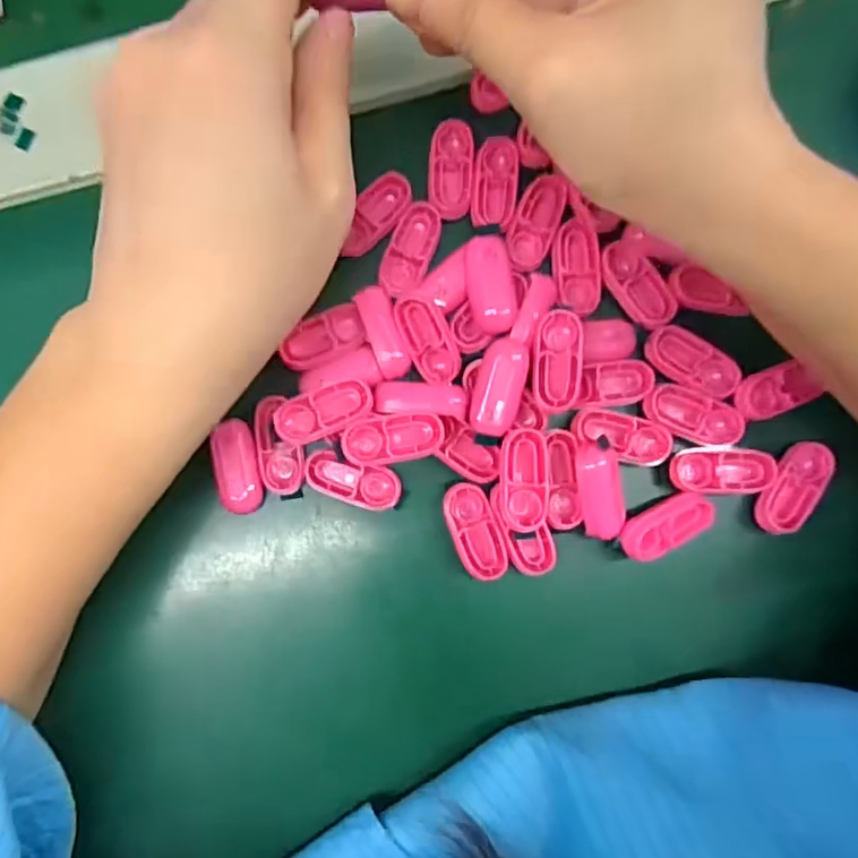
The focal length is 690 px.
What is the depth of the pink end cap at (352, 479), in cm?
24.3
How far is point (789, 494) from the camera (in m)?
0.237
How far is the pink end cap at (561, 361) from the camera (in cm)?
23.5
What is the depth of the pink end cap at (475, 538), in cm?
23.8
